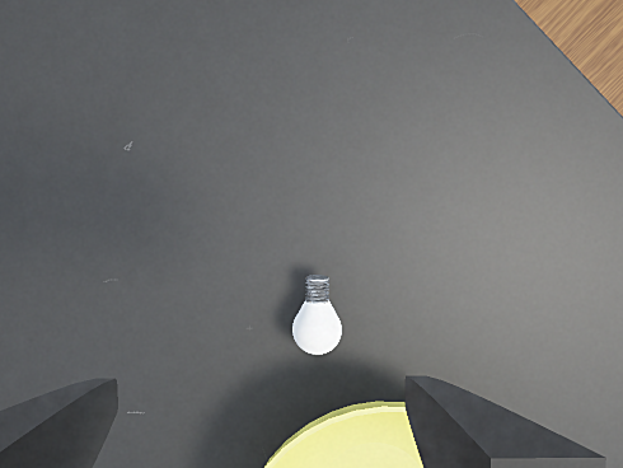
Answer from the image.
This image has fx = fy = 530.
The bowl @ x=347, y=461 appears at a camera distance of 34 cm.
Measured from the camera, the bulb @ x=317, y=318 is 30 cm away.
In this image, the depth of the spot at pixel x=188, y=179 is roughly 31 cm.
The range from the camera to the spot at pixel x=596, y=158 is 32 cm.
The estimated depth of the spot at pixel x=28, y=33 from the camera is 29 cm.
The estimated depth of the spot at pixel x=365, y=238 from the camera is 32 cm.
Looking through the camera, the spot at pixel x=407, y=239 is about 32 cm away.
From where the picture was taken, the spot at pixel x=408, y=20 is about 30 cm away.
